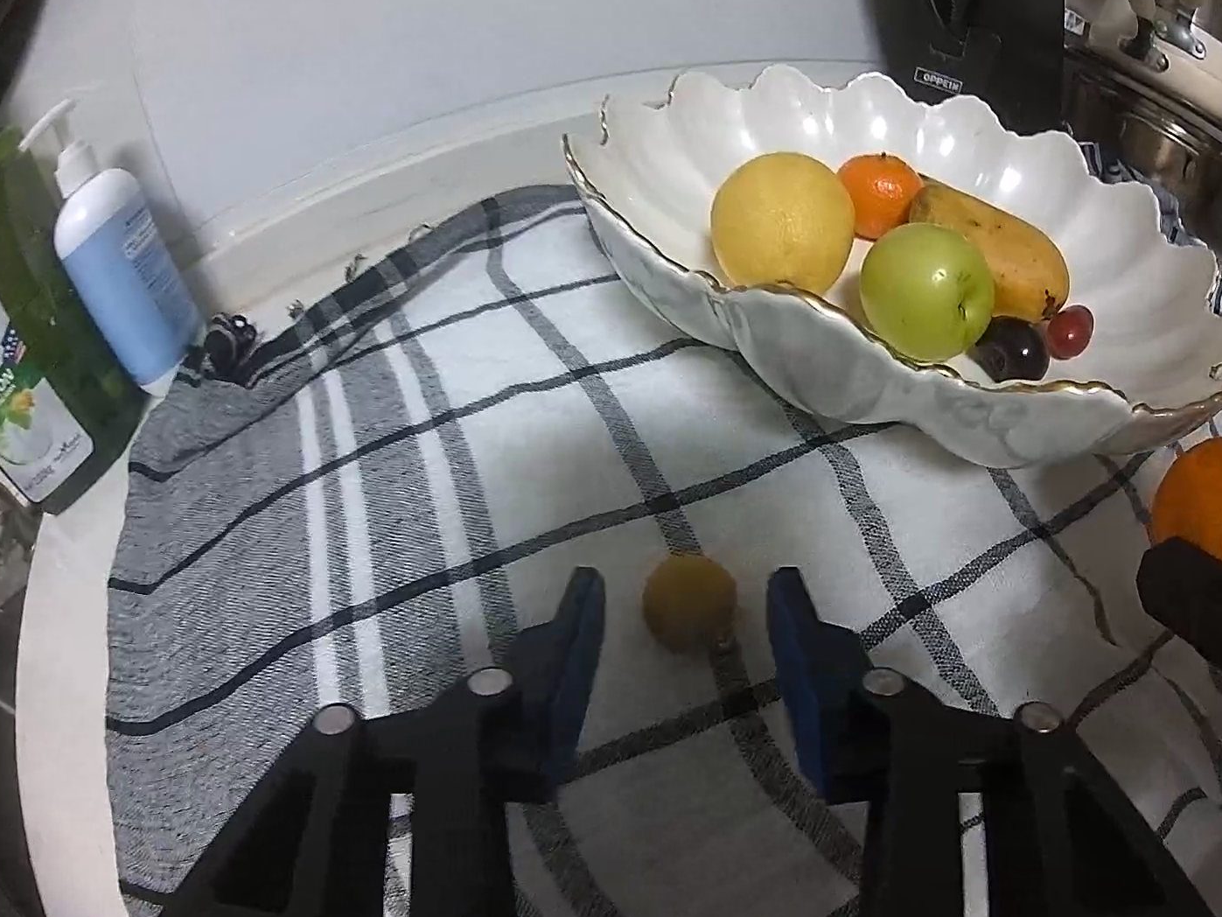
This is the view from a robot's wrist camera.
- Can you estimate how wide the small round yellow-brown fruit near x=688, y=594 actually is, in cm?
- I'd put it at 2.2cm.
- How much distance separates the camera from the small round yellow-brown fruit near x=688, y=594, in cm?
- Approximately 12.0cm.
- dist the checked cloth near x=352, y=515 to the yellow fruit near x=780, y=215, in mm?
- Somewhere around 174mm.
